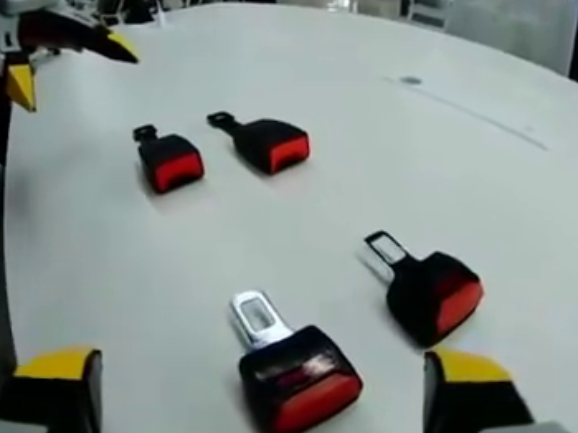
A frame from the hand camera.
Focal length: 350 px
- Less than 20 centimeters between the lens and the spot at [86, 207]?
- no
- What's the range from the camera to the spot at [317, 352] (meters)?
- That's 0.155 meters.
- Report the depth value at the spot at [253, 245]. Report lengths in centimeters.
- It's 24.8 centimeters away.
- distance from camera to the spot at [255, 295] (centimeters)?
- About 20.8 centimeters from the camera.
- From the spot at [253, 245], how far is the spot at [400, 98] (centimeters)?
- I get 34.4 centimeters.
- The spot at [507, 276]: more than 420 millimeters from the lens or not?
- no
